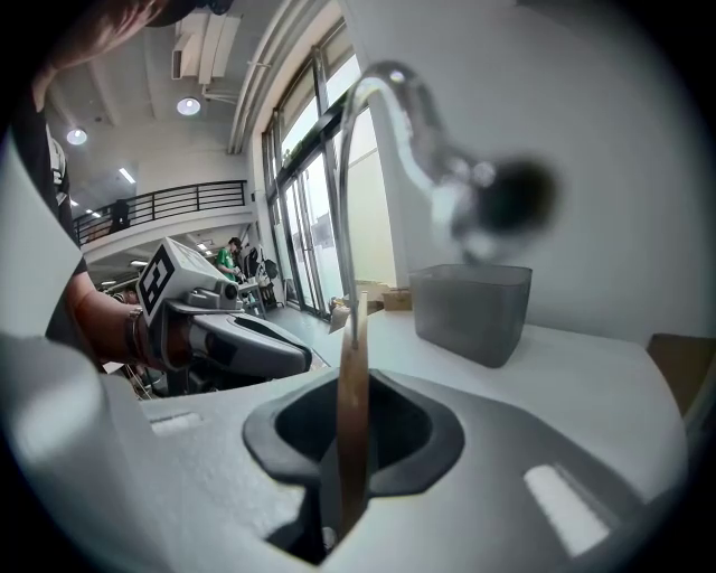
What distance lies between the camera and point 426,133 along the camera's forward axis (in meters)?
0.724

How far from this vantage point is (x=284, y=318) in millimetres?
3154

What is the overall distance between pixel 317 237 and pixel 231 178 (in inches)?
153.47

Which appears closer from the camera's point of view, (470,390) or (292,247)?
(470,390)

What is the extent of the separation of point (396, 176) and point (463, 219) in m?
0.497

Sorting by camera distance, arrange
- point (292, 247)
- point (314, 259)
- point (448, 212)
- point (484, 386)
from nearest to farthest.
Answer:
point (484, 386), point (448, 212), point (314, 259), point (292, 247)

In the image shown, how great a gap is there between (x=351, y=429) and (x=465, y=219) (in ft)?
3.090

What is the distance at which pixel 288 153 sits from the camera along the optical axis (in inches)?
91.87

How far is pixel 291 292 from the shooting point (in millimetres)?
3766

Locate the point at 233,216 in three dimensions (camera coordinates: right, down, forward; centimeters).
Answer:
(-344.5, -184.8, 383.5)

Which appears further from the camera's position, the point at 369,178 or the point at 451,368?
the point at 369,178

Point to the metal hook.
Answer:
(394, 78)

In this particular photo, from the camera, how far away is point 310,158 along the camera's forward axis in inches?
82.26

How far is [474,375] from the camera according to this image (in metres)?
0.371

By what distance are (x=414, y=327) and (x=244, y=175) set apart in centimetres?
575.7

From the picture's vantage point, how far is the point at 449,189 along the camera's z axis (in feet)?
2.457

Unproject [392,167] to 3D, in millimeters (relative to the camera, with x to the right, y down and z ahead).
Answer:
(212, -742, 942)

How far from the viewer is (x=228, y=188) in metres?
3.659
